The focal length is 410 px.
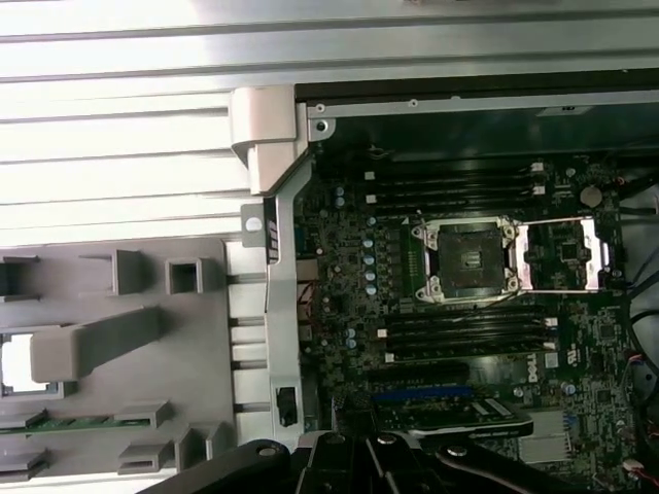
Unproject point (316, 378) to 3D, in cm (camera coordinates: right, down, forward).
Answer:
(-0.9, 10.9, 34.9)

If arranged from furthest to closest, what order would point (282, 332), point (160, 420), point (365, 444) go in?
point (160, 420) → point (282, 332) → point (365, 444)

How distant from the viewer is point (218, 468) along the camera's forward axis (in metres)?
0.09

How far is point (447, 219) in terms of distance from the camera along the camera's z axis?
364 millimetres

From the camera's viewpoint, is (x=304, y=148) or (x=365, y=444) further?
(x=304, y=148)

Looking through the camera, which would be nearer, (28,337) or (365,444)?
(365,444)

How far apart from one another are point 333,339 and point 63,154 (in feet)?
1.00

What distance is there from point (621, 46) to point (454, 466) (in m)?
0.47

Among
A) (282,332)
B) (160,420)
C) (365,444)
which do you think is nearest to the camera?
(365,444)

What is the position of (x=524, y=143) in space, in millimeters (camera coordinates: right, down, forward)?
(160, -88, 330)

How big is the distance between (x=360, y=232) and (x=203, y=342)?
0.17 m

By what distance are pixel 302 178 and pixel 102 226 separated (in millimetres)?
248

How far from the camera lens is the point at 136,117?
0.38 meters

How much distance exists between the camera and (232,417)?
1.217ft

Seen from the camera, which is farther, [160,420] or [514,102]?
[160,420]

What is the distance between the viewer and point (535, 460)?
35.7 centimetres

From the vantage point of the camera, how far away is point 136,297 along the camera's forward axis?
37.2 centimetres

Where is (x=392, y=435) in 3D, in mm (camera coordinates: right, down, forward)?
(19, 53, 116)

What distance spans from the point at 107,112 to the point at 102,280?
0.519 ft

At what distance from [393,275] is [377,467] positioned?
10.41 inches

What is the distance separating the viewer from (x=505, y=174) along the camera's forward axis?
366 mm

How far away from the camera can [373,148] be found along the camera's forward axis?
322 millimetres

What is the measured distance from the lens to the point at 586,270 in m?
0.32
